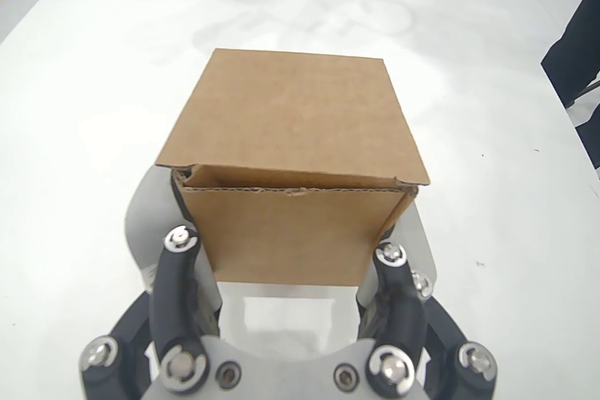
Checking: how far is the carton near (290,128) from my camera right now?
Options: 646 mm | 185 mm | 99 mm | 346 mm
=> 99 mm
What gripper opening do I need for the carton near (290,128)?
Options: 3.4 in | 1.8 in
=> 3.4 in
